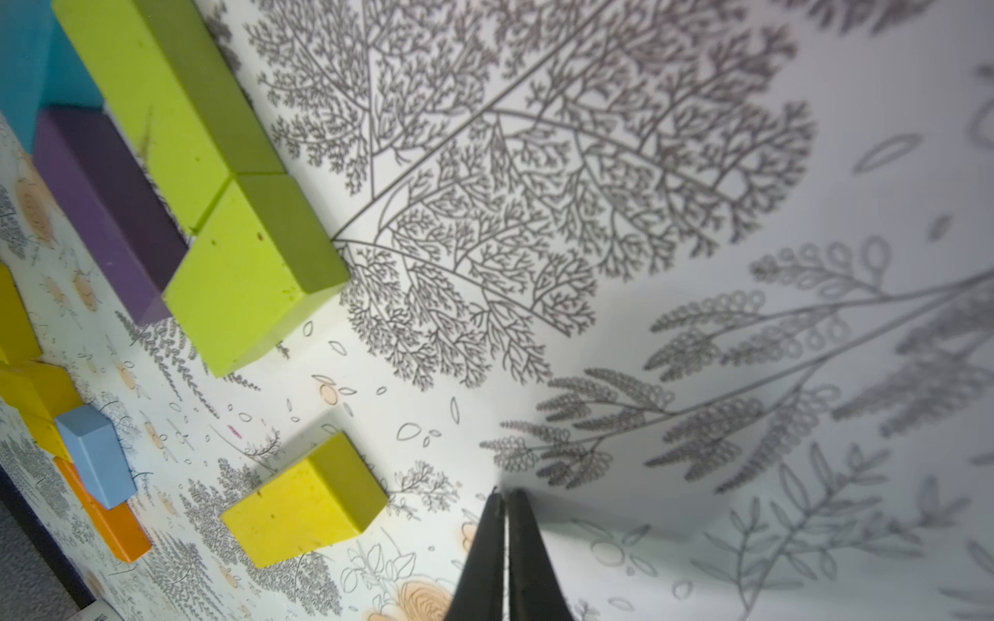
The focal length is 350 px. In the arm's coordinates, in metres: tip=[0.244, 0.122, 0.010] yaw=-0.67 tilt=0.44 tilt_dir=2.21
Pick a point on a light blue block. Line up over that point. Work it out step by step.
Light blue block: at (97, 457)
Where the gripper would land: (508, 503)
Gap right in the picture: about -0.267 m
Gap up in the picture: about -0.070 m (as if seen from straight overhead; perspective puts the point's pixel above the landing spot)
Picture right, in the arm's axes = (cos(yaw), sin(yaw)) = (cos(-0.67), sin(-0.67)) = (0.784, -0.621)
Picture up, in the arm's axes = (-sin(yaw), cos(yaw)) = (0.621, 0.784)
Move = gap right * picture right + gap up * picture up = -0.267 * (0.784, -0.621) + (-0.070) * (0.621, 0.784) = (-0.253, 0.111) m
New position = tip + move = (0.244, 0.122) + (-0.253, 0.111) = (-0.009, 0.233) m
Length of the move = sqrt((-0.253)^2 + 0.111^2) = 0.276 m
Already lined up (within 0.02 m)? 0.276 >= 0.02, so no
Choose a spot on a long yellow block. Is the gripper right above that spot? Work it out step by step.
Long yellow block: at (304, 502)
Where the gripper would land: (508, 503)
Gap right in the picture: about -0.068 m
Gap up in the picture: about -0.016 m
Picture right, in the arm's axes = (cos(yaw), sin(yaw)) = (cos(-0.67), sin(-0.67)) = (0.784, -0.621)
Picture up, in the arm's axes = (-sin(yaw), cos(yaw)) = (0.621, 0.784)
Move = gap right * picture right + gap up * picture up = -0.068 * (0.784, -0.621) + (-0.016) * (0.621, 0.784) = (-0.063, 0.030) m
New position = tip + move = (0.244, 0.122) + (-0.063, 0.030) = (0.181, 0.152) m
Length of the move = sqrt((-0.063)^2 + 0.030^2) = 0.070 m
Lined up (within 0.02 m)? 0.070 >= 0.02, so no
